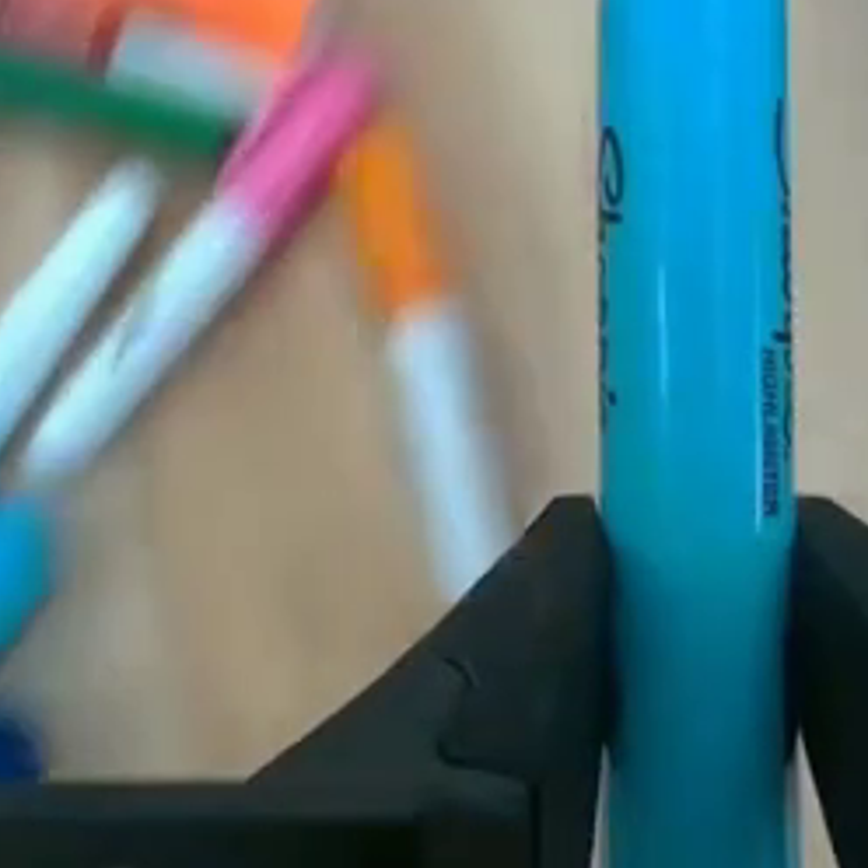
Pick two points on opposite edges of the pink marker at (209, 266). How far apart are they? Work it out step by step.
True size ≈ 8.7 cm
Edges: (52, 482), (360, 61)
Apparent size = √((360 - 52)² + (482 - 61)²) = 522 px
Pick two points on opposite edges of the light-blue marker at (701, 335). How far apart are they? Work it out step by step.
True size ≈ 1.6 cm
Edges: (601, 336), (790, 335)
Apparent size = √((790 - 601)² + (336 - 335)²) = 189 px
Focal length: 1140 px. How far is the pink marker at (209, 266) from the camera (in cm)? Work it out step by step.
Depth = focal length × true size / apparent size = 1140 × 8.7 / 522 = 19.0 cm
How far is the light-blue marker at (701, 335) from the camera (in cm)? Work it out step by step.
Depth = focal length × true size / apparent size = 1140 × 1.6 / 189 = 9.7 cm
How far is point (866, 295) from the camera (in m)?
0.211
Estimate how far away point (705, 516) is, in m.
0.092
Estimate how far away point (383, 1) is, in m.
0.217
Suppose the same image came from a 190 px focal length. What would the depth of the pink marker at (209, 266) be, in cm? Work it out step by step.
Depth = focal length × true size / apparent size = 190 × 8.7 / 522 = 3.2 cm
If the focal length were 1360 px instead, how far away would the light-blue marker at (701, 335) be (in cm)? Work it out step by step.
Depth = focal length × true size / apparent size = 1360 × 1.6 / 189 = 11.5 cm
